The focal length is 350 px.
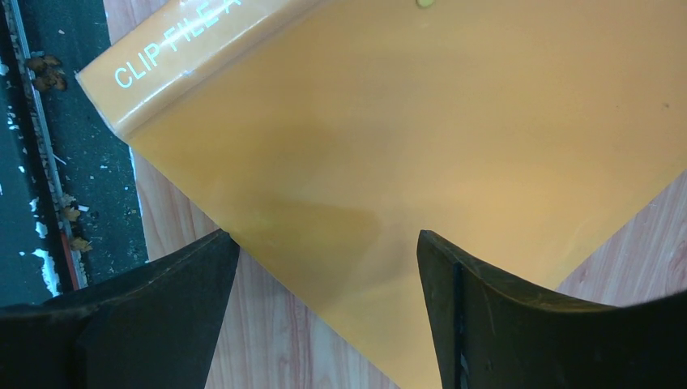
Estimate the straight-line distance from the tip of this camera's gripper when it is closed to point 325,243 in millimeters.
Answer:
14

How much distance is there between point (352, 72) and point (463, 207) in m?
0.090

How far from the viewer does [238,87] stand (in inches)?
5.14

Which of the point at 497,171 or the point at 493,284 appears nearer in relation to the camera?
the point at 493,284

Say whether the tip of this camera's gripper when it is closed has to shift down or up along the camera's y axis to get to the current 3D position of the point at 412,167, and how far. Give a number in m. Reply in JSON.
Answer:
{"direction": "up", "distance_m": 0.030}

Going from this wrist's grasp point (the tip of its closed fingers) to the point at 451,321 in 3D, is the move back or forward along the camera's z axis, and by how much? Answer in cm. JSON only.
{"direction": "back", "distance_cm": 5.0}

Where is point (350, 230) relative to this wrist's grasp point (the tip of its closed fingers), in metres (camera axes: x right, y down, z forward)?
(0.011, 0.000, 0.014)

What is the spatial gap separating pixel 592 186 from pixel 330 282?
168mm

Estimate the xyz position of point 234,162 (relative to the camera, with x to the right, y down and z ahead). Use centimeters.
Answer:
(-4.2, -1.2, 13.9)

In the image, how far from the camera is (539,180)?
0.191 metres

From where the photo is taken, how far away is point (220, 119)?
5.22 inches

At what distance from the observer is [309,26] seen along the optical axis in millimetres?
132

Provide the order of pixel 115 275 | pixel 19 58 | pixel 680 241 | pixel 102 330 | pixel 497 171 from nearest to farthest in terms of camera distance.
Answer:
pixel 102 330 → pixel 19 58 → pixel 115 275 → pixel 497 171 → pixel 680 241

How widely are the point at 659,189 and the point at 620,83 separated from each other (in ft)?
0.301

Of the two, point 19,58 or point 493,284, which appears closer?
point 493,284

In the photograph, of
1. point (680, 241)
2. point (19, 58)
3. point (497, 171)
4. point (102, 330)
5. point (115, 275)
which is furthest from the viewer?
point (680, 241)

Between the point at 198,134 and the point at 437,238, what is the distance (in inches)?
3.86

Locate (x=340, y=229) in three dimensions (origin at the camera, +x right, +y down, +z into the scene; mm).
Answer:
(0, 17, 161)

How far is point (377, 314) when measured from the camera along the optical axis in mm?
186

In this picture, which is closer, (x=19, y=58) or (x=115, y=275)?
(x=19, y=58)

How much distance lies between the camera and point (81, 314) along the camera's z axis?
6.0cm

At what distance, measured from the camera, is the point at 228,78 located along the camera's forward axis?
0.129 meters

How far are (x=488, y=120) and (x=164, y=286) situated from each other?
154 millimetres

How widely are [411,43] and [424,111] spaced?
2.9cm

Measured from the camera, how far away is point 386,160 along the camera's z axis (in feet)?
0.514

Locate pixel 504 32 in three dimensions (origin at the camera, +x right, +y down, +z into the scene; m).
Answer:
(0.076, -0.074, 0.159)

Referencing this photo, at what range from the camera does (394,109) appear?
0.151m
